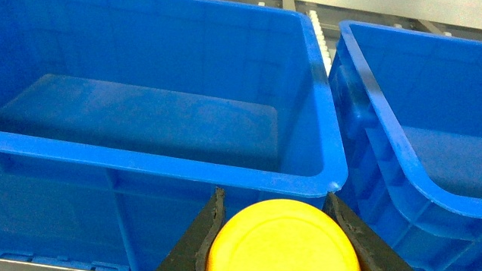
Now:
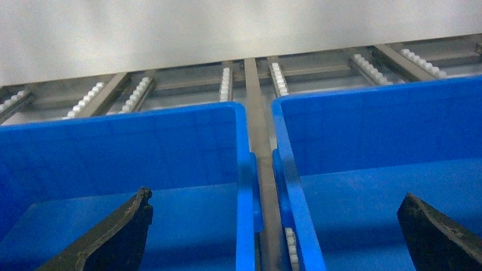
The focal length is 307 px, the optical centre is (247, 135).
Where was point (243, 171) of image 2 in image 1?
[318, 68]
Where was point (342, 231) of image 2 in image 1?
hidden
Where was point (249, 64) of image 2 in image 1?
[288, 3]
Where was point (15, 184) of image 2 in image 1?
[32, 46]
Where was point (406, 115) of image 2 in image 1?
[467, 77]
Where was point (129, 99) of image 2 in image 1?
hidden
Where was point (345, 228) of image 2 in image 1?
hidden
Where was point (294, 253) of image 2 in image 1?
hidden
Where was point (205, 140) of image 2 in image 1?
[254, 48]
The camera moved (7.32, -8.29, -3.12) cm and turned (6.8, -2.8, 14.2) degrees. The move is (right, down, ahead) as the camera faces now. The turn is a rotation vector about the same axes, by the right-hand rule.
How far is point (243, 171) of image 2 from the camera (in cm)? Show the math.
In image 1: (318, 68)
Lens distortion: small
With the camera's turn undone = (318, 68) rotated by (-6.8, 2.8, -14.2) degrees = (318, 88)
Disparity in y = 88 - 171 = -83 px
Pixels from centre = 88 - 135 = -47 px
Depth = (focal length * move down - pixels from centre * move ahead) / disparity = (307 * (-8.29) - (-47) * (-3.12)) / (-83) = (-2545.03 - 146.64) / (-83) = -2691.67 / (-83) = 32.4 cm
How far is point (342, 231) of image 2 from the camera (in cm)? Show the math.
In image 1: hidden, so can't triangulate
Depth by eye ~ 44.5 cm
